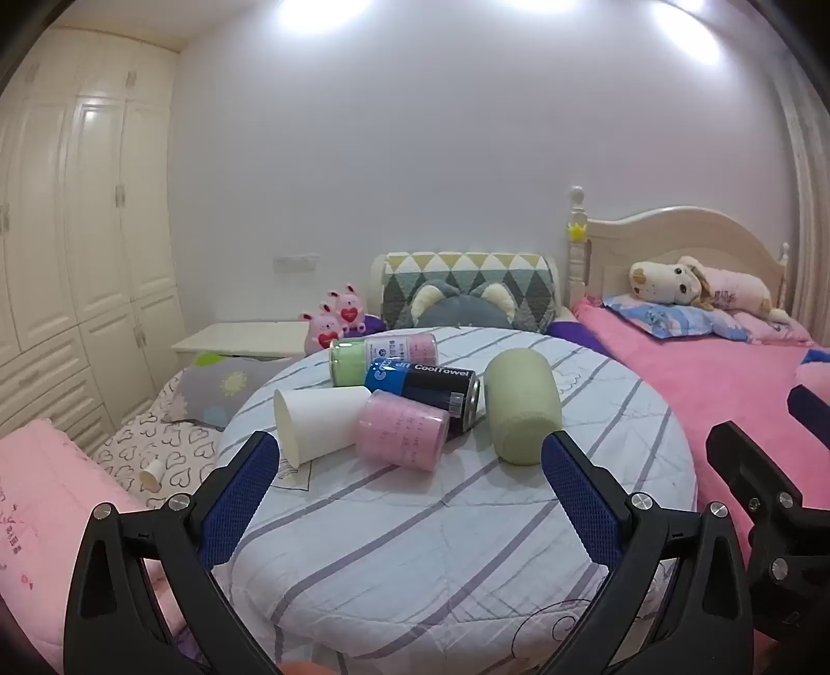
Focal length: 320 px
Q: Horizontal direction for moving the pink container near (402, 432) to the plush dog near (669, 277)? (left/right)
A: Right.
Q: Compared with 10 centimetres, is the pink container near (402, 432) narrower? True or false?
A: True.
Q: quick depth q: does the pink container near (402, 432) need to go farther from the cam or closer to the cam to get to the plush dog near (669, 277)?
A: Farther.
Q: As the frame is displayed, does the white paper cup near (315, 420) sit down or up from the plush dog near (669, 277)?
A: Down.
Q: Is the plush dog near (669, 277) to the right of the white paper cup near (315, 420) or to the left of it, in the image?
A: Right.
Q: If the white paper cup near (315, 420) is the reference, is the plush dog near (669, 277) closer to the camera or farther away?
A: Farther.
